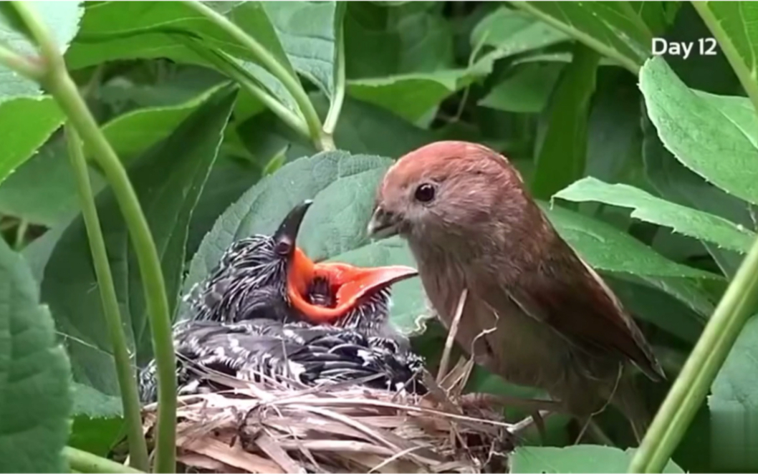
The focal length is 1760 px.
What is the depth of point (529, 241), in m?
0.532
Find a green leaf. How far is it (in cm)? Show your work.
Pixel: (169, 230)
Edges: (74, 373), (226, 87)
Span in pixels = sqrt((226 - 74)**2 + (373 - 87)**2) = 324 px
Real span ~ 9.5 cm
Distance from the camera = focal length * real span / span in pixels = 1760 * 9.5 / 324 = 51.6 cm
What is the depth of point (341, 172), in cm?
53.1
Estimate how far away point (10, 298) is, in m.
0.305
